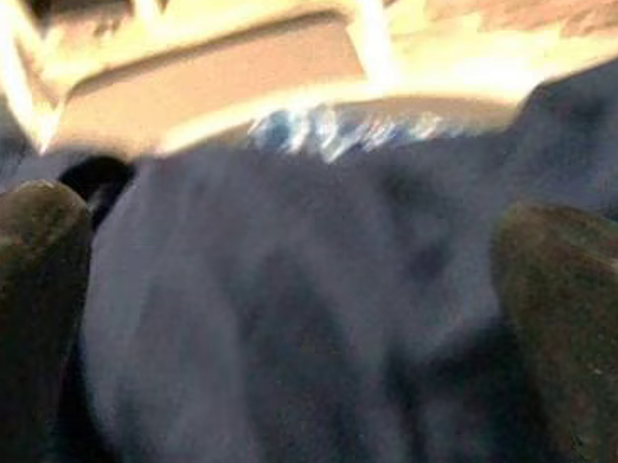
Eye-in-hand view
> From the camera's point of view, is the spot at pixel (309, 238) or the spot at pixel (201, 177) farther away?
spot at pixel (201, 177)
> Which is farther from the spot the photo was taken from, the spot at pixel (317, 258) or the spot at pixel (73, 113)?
spot at pixel (73, 113)
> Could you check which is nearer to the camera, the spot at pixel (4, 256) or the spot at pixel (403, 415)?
spot at pixel (4, 256)
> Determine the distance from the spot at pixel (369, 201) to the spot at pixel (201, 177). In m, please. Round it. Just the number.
0.06
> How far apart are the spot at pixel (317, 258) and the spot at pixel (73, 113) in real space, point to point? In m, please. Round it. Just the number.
0.69
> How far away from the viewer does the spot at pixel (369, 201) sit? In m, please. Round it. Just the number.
0.17
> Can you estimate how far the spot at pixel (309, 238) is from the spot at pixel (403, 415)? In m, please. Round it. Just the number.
0.05
